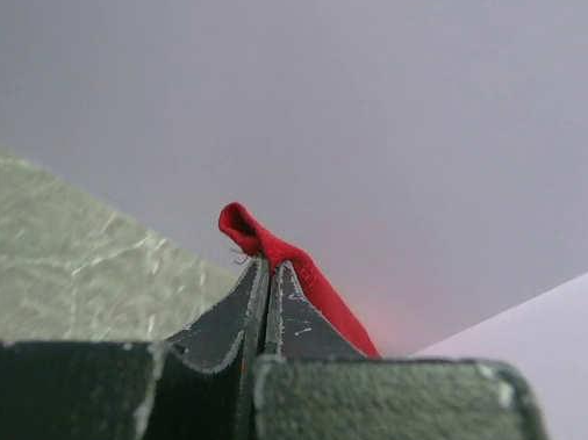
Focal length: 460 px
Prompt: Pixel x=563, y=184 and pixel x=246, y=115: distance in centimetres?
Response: ~54.9 centimetres

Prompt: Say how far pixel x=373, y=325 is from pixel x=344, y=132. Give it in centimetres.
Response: ~53.4 centimetres

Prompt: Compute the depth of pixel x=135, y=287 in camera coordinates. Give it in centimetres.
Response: ~75.4 centimetres

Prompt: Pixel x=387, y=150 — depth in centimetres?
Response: ~72.6 centimetres

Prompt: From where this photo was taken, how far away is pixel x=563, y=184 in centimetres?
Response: ~77.6 centimetres

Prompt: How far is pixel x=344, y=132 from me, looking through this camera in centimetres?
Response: ~70.3 centimetres

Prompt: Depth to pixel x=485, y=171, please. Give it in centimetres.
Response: ~75.5 centimetres

